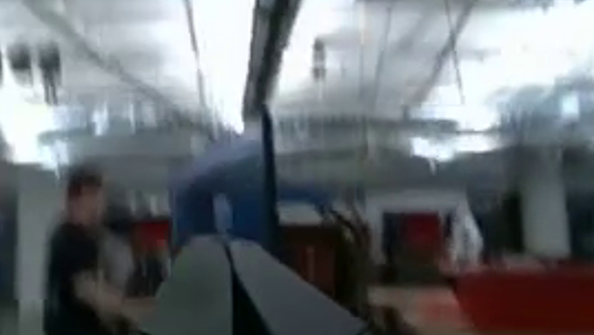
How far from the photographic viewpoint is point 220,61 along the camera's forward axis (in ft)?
14.71

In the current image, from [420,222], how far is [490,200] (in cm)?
48.4

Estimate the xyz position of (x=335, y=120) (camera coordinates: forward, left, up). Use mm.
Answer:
(4740, -224, 300)

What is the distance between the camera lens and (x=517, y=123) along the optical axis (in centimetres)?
468.6

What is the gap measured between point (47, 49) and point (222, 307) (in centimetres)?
439.4

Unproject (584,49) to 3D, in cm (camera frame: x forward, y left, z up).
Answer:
(453.3, -163.4, 68.9)

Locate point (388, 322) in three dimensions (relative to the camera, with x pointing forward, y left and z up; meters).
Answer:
(2.846, -0.330, -0.586)

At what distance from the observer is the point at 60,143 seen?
433.4 centimetres

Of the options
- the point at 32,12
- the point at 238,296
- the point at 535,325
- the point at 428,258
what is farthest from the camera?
the point at 428,258

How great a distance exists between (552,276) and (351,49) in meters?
2.07

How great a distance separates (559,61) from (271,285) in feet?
15.79

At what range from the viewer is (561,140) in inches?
181.91

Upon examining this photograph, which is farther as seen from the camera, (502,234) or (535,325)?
(502,234)

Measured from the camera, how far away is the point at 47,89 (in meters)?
4.23

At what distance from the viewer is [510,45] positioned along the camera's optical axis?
447.0 centimetres

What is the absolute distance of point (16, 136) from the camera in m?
4.17

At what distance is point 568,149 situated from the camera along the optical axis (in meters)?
4.60

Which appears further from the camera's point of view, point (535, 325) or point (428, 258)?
point (428, 258)

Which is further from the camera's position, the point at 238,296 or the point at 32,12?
the point at 32,12

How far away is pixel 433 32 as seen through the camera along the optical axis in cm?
434.6

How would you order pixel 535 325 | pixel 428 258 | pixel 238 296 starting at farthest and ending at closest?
pixel 428 258, pixel 535 325, pixel 238 296

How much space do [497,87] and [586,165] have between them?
69.1 cm

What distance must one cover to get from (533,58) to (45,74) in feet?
9.62
